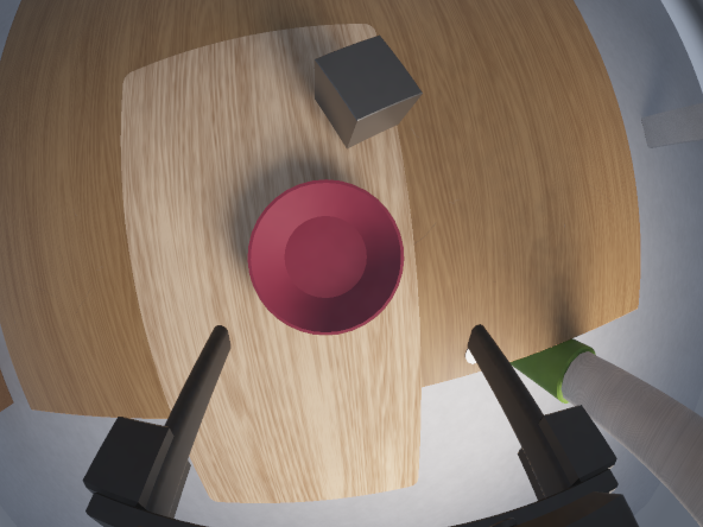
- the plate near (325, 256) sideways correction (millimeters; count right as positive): -10
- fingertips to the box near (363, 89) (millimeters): 185
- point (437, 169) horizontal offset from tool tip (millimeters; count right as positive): 103
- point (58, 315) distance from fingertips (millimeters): 409
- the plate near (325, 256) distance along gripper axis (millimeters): 179
